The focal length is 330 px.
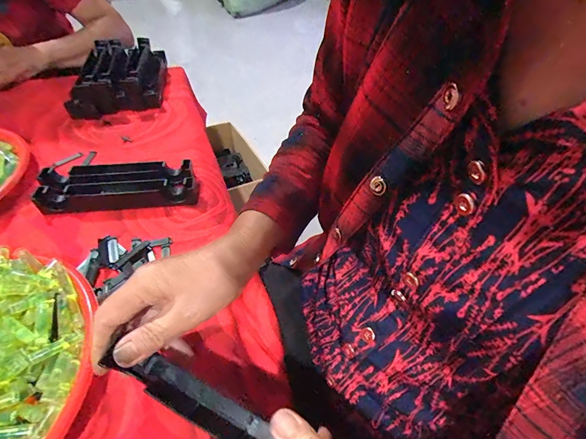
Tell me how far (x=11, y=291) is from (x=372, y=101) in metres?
0.350

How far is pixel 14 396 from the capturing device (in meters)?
0.260

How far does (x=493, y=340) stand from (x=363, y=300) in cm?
11.9

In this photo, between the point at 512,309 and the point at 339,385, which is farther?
the point at 339,385

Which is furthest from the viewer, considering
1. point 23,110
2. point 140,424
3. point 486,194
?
point 23,110

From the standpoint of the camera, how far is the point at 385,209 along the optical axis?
0.226m

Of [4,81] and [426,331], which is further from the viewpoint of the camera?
[4,81]

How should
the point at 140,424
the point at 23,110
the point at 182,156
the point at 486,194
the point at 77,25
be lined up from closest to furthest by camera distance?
the point at 486,194 < the point at 140,424 < the point at 182,156 < the point at 23,110 < the point at 77,25

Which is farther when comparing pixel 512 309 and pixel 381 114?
pixel 381 114

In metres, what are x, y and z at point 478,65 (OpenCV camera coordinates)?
(0.085, -0.071, 0.152)

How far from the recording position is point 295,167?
13.10 inches

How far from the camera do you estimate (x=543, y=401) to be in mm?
153

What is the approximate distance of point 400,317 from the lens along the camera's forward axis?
261 mm

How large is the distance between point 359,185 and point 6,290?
1.081 ft

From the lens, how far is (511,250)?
0.168 meters

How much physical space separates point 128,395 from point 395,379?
227mm

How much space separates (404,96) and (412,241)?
9.1cm

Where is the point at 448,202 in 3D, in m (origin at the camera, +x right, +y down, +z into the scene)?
(0.090, -0.010, 0.192)

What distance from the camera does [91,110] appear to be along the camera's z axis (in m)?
0.578

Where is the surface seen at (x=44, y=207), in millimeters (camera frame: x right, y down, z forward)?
(-312, -15, 415)

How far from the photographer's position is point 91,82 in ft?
1.827

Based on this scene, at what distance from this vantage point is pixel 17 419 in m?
0.250

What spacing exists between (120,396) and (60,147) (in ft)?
1.314
